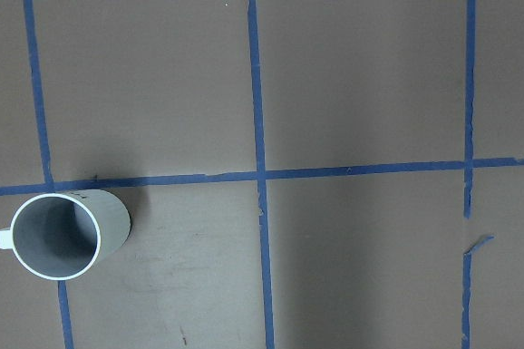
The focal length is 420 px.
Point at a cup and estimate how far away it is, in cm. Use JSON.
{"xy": [59, 235], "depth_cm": 46.3}
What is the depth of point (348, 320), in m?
0.507
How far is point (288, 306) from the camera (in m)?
0.502
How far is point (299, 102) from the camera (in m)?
0.469
